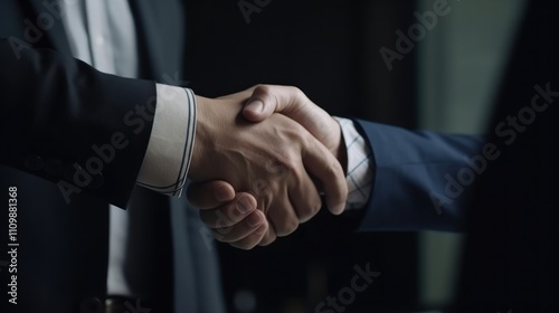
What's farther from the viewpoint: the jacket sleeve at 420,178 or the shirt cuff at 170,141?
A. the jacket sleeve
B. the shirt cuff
A
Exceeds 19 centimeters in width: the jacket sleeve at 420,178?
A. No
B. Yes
A
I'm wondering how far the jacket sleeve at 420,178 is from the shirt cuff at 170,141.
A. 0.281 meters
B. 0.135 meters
A
